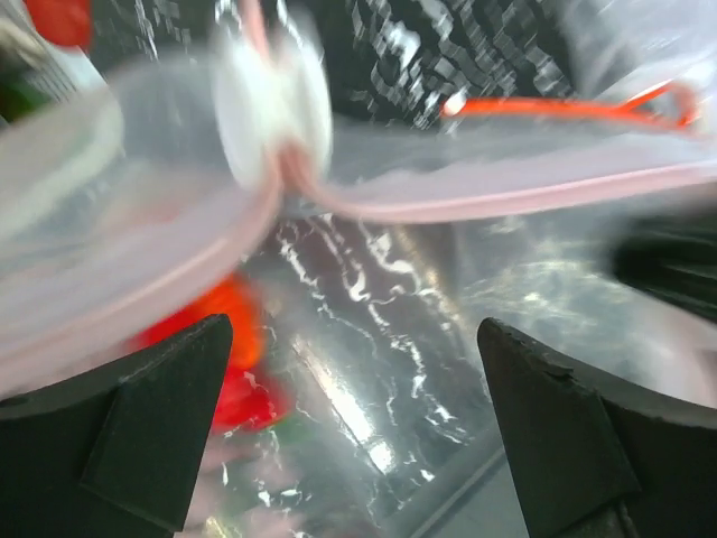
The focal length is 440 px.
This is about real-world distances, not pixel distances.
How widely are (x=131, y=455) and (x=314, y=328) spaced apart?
0.288 meters

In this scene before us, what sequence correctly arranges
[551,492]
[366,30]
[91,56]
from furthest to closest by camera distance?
[366,30] > [91,56] > [551,492]

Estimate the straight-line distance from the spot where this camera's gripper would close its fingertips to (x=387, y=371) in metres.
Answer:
0.252

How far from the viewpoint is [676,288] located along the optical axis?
0.333 feet

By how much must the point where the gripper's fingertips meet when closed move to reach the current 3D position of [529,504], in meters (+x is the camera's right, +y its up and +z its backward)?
(0.044, -0.038, 0.042)

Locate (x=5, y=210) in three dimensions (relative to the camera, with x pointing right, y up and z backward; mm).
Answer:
(-186, 33, -227)

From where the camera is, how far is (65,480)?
0.222 feet

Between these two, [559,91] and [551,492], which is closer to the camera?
[551,492]

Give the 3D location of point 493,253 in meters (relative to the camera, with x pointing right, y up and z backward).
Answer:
(0.132, 0.019, -0.433)

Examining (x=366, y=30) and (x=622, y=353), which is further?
(x=622, y=353)

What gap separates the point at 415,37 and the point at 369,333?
0.959 ft

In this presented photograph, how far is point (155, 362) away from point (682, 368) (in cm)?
49.2

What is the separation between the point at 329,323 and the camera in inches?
14.90

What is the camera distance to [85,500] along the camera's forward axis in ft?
0.241

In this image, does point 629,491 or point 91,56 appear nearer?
point 629,491

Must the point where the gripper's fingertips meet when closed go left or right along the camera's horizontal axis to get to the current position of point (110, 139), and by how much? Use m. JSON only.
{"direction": "left", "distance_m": 0.138}

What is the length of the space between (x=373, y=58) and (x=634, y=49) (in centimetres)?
26.9

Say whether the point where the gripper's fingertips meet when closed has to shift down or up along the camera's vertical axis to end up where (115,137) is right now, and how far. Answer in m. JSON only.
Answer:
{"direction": "up", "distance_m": 0.096}

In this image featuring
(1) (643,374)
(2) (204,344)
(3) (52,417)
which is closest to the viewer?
(3) (52,417)

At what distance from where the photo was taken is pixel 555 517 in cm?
9.4

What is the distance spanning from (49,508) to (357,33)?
43.5 centimetres

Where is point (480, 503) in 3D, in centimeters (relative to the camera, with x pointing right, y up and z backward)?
(11.3, -21.7, -40.7)

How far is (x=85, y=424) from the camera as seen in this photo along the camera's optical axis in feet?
0.236

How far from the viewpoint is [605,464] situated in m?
0.075

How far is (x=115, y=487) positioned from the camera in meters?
0.081

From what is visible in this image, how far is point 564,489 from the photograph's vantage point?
0.089 meters

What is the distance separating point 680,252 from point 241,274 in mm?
313
